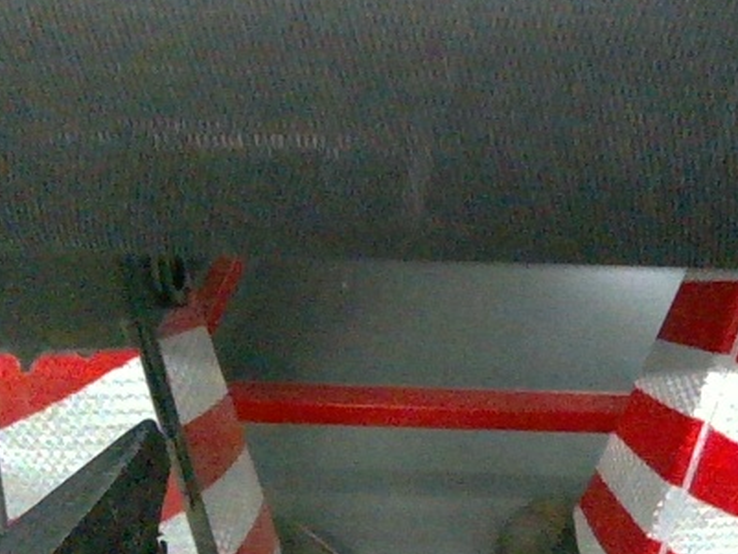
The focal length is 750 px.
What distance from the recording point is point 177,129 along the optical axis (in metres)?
0.13

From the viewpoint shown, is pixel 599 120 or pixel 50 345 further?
pixel 50 345

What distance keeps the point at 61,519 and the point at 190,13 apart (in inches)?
3.11

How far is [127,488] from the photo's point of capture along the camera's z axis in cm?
8.5

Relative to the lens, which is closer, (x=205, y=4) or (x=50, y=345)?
(x=205, y=4)

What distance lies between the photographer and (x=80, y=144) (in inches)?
5.12

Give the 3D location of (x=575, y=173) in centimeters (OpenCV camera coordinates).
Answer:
(3.5, -1.8, 12.6)

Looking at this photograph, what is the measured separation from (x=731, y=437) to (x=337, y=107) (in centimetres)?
55.5

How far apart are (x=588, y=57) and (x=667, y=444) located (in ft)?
1.88

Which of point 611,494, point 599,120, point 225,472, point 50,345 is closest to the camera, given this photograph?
point 599,120

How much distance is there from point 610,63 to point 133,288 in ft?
1.24

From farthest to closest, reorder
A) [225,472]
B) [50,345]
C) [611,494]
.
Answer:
[611,494]
[225,472]
[50,345]

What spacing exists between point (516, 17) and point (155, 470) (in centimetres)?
8.7

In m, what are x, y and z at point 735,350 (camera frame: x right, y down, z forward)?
(0.278, 0.056, 0.547)

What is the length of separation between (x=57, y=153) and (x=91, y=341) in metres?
0.35

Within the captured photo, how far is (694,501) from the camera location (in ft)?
1.95

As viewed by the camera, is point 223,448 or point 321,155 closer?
point 321,155

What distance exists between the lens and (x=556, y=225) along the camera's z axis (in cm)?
13.2

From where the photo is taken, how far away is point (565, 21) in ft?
0.39

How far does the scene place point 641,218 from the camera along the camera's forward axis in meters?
0.13

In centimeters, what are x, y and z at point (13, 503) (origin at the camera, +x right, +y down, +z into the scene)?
(-22.5, 14.5, 48.6)

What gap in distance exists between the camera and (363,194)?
0.434ft

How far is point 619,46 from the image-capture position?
0.12m
